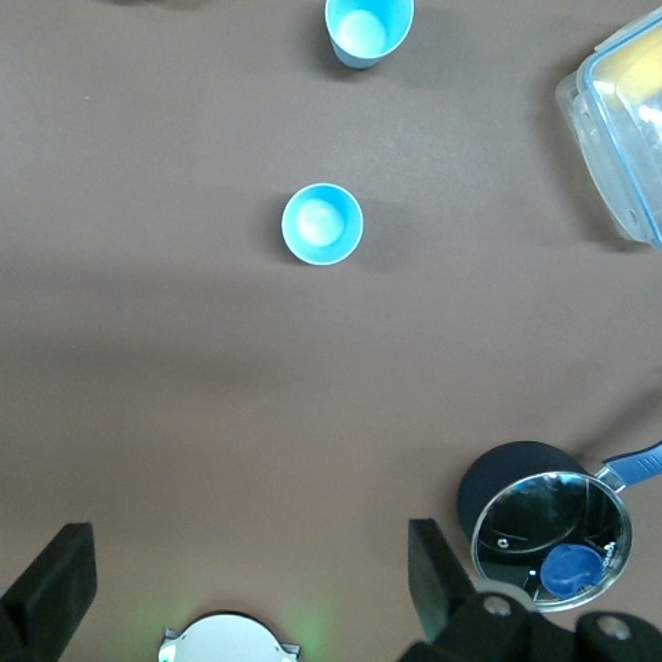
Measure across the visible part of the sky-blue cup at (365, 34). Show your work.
Actual size ≈ 7.3 cm
Opposite edges: (330, 34), (407, 34)
Size in pixels = 407 - 330 = 77 px
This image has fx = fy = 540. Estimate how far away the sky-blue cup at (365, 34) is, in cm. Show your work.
Distance from the camera = focal length · actual size / size in pixels = 540 · 7.3 / 77 = 51.2 cm
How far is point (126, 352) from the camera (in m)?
0.630
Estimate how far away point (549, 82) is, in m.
0.539
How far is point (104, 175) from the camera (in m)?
0.581
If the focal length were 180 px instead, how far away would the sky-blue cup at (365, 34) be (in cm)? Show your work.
Distance from the camera = focal length · actual size / size in pixels = 180 · 7.3 / 77 = 17.1 cm
